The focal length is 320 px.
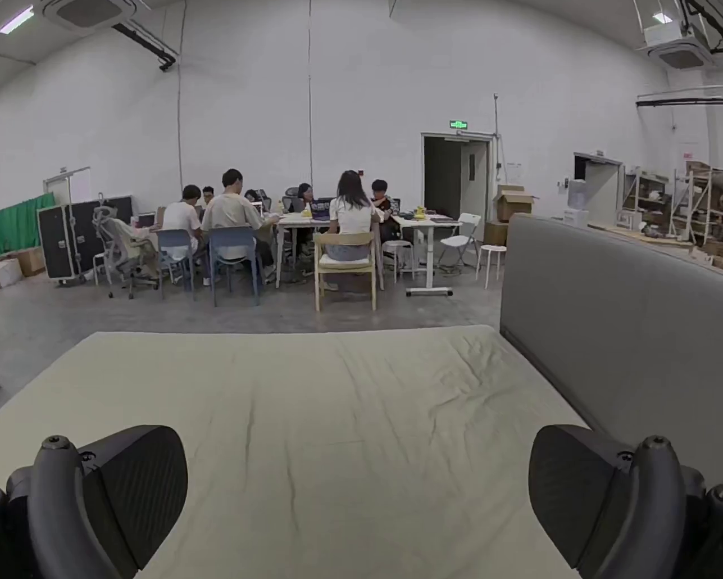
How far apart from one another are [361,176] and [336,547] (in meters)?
5.829

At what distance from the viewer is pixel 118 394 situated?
0.848 m

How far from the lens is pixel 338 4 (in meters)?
4.544

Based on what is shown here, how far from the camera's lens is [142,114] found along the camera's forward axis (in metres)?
4.809

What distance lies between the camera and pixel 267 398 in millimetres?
917

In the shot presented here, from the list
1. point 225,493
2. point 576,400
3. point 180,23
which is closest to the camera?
point 225,493

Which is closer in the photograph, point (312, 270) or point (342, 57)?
point (312, 270)

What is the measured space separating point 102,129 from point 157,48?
7.257 ft

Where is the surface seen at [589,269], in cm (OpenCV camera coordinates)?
(62.2, -5.1, 73.1)

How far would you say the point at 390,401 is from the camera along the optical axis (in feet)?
2.976

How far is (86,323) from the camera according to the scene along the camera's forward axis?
98.95 inches

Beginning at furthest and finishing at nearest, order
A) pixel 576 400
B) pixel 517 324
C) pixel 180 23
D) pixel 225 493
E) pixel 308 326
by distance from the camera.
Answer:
1. pixel 180 23
2. pixel 308 326
3. pixel 517 324
4. pixel 576 400
5. pixel 225 493

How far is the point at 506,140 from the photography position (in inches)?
224.05

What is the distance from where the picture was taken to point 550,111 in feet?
18.153

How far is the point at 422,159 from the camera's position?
18.686ft

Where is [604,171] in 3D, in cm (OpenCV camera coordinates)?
(643.5, -306.4, 647.2)

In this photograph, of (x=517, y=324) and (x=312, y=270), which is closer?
(x=517, y=324)

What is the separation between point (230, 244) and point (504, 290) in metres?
2.540

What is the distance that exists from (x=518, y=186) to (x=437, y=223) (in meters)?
4.096

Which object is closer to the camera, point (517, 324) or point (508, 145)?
point (517, 324)

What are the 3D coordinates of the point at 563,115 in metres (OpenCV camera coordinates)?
(4.579, -3.873, 5.571)

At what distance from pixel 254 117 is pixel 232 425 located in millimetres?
5849

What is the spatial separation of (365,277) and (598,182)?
23.949ft
